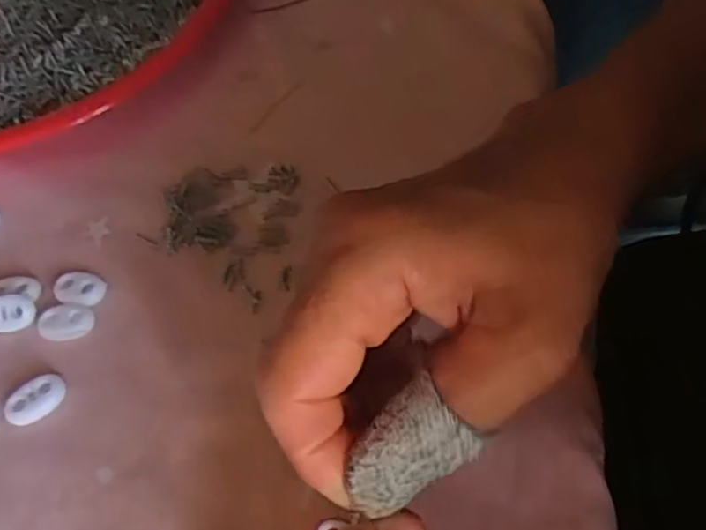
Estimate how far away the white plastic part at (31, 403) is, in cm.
27.2
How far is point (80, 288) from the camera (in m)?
0.298
